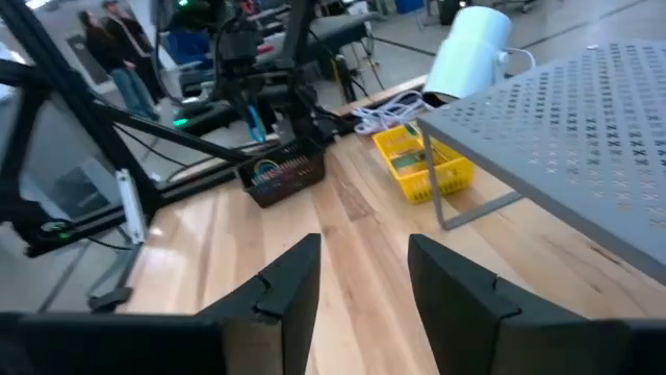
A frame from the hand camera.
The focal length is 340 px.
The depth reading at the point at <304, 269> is 3 inches.
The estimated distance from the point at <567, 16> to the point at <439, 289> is 165 inches.
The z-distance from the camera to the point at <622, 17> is 111 inches.
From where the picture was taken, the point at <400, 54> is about 137 inches away.
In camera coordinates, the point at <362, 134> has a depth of 28 inches.
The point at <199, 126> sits 40 inches from the camera.
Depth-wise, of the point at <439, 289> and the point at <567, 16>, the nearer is the point at <439, 289>.
